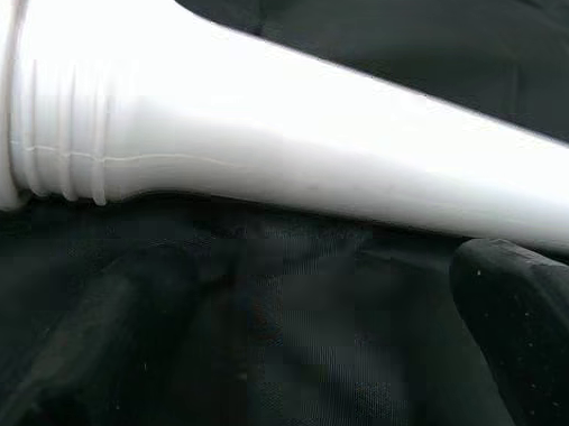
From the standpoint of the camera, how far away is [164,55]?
79 millimetres

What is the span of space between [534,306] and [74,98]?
79 millimetres

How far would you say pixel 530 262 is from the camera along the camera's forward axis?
7.5 centimetres

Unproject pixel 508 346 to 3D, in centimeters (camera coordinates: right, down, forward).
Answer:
(3.9, 2.3, 7.7)

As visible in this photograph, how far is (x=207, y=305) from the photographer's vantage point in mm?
104

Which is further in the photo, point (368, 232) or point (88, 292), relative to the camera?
point (368, 232)

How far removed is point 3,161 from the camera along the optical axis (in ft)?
0.255

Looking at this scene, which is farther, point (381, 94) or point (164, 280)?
point (381, 94)

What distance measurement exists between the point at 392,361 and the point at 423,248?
0.033 metres

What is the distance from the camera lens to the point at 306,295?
112mm

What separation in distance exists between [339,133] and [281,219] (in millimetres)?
32

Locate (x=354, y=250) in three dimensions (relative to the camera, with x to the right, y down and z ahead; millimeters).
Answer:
(18, 10, 118)

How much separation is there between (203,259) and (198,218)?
1.0 centimetres

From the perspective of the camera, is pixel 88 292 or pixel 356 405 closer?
pixel 88 292

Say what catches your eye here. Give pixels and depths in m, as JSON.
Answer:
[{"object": "leg", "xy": [328, 170], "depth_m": 0.096}]

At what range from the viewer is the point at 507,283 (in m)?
0.077

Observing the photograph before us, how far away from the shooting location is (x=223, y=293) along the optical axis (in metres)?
0.107

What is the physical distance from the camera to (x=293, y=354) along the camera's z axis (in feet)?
0.338
